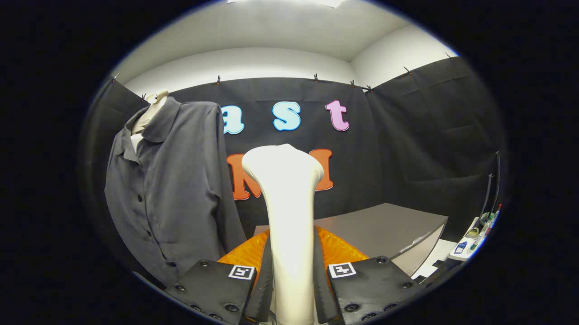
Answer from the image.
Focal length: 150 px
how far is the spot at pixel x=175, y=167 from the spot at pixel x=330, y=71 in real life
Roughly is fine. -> 2478 mm
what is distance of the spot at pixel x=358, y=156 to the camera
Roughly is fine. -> 1109 mm
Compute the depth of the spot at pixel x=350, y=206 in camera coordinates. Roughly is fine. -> 1070 mm
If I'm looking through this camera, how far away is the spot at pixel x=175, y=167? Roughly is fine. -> 222 mm
